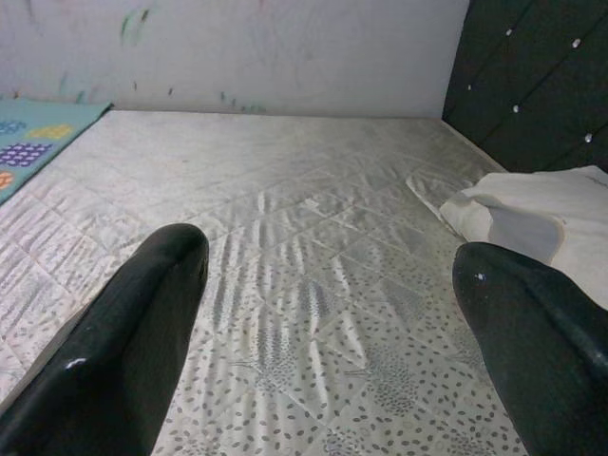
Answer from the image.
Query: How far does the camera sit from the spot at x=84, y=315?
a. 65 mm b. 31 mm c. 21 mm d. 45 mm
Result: a
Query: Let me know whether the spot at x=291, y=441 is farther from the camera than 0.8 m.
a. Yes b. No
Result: b
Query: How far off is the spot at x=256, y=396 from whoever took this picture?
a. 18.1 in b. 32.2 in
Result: a
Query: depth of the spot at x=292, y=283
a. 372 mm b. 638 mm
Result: b
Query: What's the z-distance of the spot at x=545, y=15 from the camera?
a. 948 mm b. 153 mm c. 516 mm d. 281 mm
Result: a
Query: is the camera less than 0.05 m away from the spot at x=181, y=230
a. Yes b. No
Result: b
